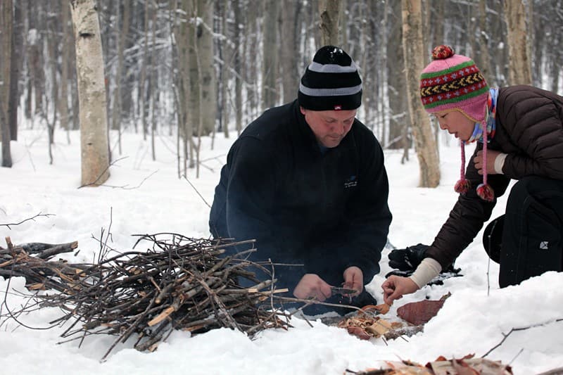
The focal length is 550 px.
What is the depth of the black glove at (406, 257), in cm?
363.5
